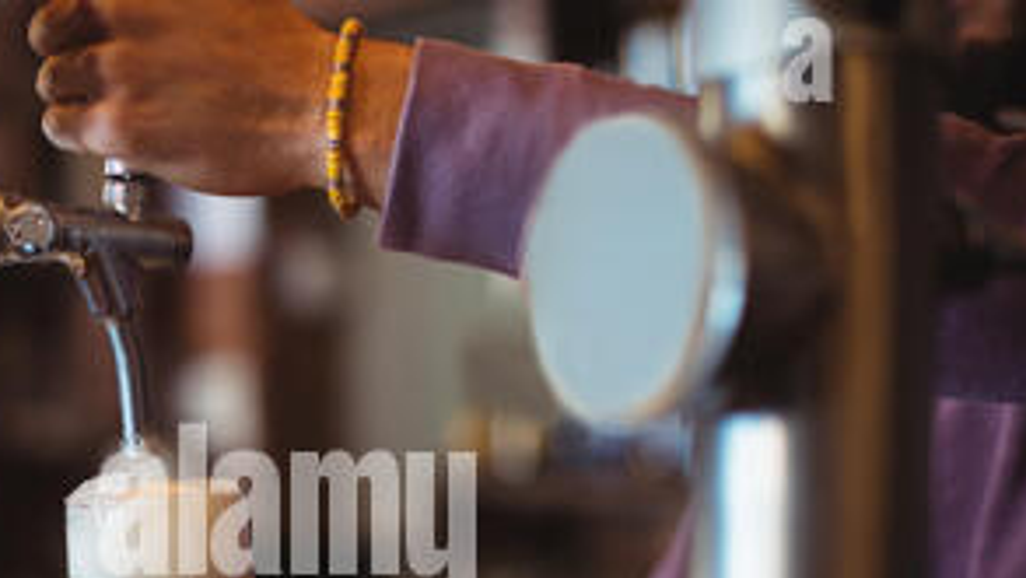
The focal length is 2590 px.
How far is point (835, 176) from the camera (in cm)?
66.5
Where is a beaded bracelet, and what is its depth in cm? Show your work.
Location: (337, 120)
Edge pixels: (337, 211), (348, 19)
Span in the image = √((348 − 337)² + (211 − 19)²) = 192 px
True span ≈ 6.8 cm
Distance from the camera = focal length × true span ÷ span in the image = 2590 × 6.8 ÷ 192 = 91.7 cm
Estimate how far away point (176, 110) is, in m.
0.91
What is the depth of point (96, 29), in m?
0.92
